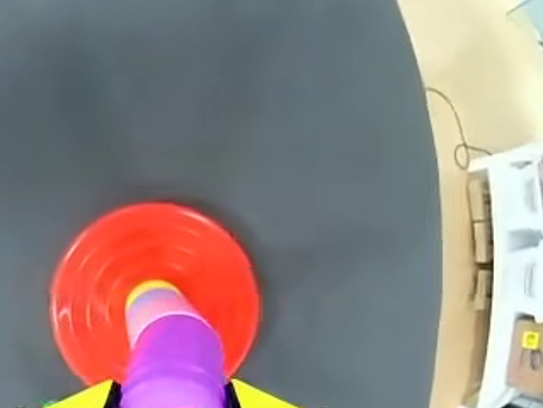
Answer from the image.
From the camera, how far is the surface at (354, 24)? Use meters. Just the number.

0.393

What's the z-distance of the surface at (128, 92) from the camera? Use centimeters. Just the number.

29.3

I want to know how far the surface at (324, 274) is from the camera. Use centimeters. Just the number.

33.0

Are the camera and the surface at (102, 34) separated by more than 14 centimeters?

Yes.

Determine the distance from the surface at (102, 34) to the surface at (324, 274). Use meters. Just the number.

0.310

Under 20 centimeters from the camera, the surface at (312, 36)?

No.

